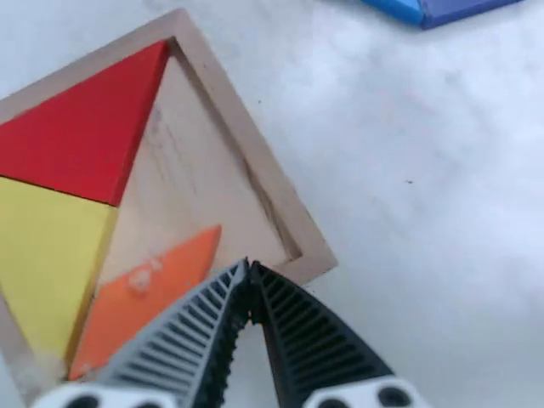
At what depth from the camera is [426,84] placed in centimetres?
15.8

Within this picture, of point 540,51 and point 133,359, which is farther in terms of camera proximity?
point 540,51

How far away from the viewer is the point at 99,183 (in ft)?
0.48

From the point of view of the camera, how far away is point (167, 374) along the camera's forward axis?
0.08 m

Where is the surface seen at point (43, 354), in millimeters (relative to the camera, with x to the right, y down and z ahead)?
(-83, 54, 140)

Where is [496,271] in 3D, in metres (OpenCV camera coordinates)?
(0.085, 0.025, 0.147)

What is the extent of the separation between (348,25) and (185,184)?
0.09 metres

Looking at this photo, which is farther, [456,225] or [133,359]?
[456,225]

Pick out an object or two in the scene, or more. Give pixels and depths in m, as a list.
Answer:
- square wooden tray [256,170]: 0.147 m
- red triangle [86,127]: 0.148 m

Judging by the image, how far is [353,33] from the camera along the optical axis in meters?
0.16

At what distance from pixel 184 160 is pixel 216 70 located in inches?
1.48

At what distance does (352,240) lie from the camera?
149 mm

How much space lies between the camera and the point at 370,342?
14.4 cm

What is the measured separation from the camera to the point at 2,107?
15.0 centimetres

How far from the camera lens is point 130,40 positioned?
6.22 inches

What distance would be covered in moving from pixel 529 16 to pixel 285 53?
4.15 inches

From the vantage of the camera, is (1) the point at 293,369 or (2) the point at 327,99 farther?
(2) the point at 327,99

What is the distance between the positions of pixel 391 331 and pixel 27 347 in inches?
5.26
